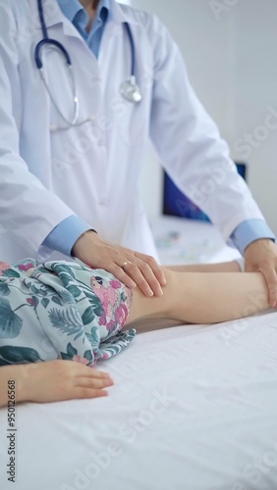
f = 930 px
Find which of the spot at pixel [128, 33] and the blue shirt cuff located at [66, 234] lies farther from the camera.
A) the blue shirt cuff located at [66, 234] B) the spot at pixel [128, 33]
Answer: B) the spot at pixel [128, 33]
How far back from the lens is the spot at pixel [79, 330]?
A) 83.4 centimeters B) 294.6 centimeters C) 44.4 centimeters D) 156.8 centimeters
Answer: D) 156.8 centimeters
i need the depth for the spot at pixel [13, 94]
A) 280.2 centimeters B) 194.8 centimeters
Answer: B) 194.8 centimeters
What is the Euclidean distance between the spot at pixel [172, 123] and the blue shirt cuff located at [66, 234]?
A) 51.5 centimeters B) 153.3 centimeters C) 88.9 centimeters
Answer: A) 51.5 centimeters
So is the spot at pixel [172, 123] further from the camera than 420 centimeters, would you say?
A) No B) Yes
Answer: A) No
